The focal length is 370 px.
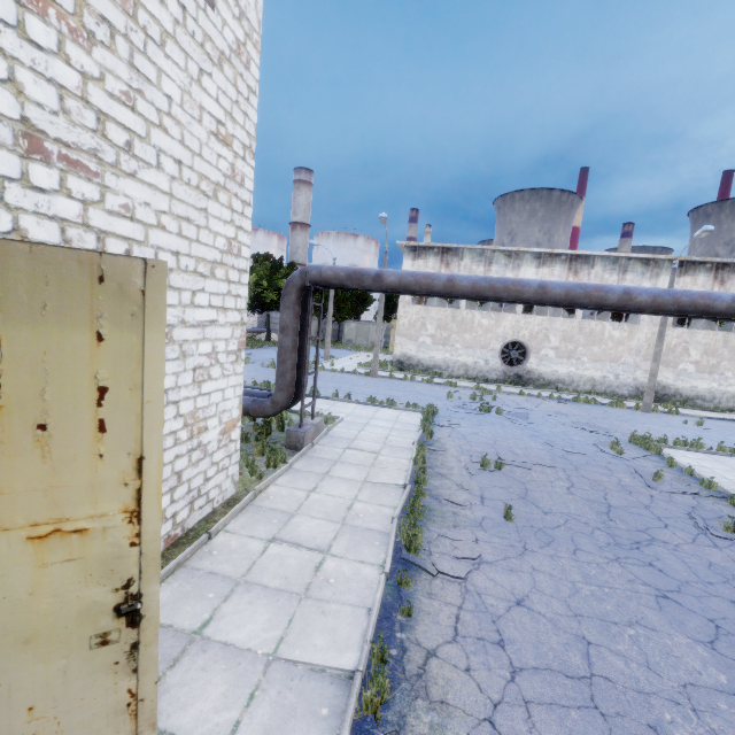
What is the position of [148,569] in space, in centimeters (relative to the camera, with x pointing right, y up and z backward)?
(-163, -150, -274)

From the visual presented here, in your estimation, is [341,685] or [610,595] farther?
[610,595]

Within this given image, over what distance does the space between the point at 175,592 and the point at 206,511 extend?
6.41ft

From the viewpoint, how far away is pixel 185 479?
6285 millimetres

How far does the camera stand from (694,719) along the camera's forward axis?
4.05m

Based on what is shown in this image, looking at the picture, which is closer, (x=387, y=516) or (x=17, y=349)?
(x=17, y=349)

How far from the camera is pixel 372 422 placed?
1454 centimetres

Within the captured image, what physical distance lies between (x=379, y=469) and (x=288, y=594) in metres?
4.90

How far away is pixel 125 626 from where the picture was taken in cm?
273

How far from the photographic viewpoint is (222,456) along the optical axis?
24.0 feet

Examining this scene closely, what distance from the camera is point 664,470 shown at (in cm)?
1214

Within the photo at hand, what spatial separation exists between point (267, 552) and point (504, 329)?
25316 mm

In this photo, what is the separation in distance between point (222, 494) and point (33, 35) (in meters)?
6.98

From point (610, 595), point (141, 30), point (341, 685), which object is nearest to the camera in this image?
point (341, 685)

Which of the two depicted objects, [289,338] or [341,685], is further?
[289,338]

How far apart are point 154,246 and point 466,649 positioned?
6.71m

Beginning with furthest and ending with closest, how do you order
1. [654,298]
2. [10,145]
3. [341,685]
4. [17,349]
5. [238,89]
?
[654,298]
[238,89]
[341,685]
[10,145]
[17,349]

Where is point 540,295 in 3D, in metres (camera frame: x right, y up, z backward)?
(4.25, 1.77, -9.05)

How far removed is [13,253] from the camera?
2.12m

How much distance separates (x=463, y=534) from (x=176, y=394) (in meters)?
5.81

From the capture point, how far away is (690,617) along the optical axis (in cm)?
559

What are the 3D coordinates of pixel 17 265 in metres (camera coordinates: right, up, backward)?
(-2.03, 0.59, -2.14)

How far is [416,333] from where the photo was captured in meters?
29.0
